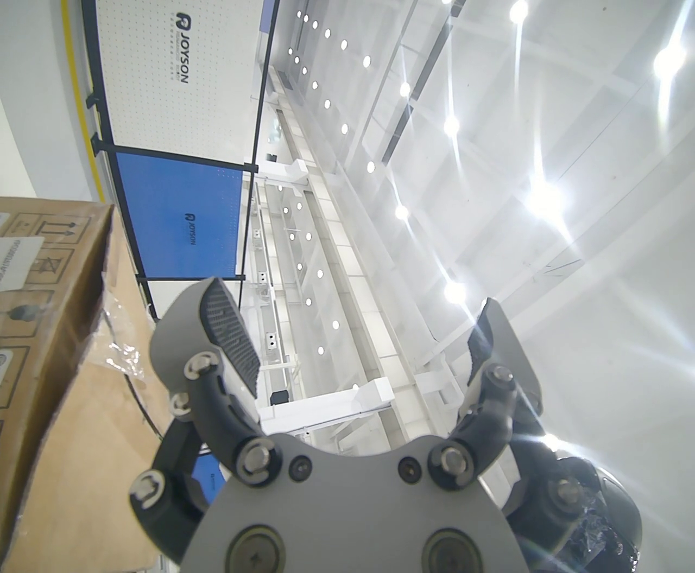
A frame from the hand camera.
measured depth of the point at 605,393 = 3.23m
the point at 539,182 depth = 3.79m
further back: the point at 610,192 or the point at 227,397 = The point at 610,192
closer one (the point at 447,37, the point at 598,105) = The point at 598,105
direct distance the point at 605,393–the point at 447,37 = 6.55m
distance camera to the point at 535,60 = 3.57m
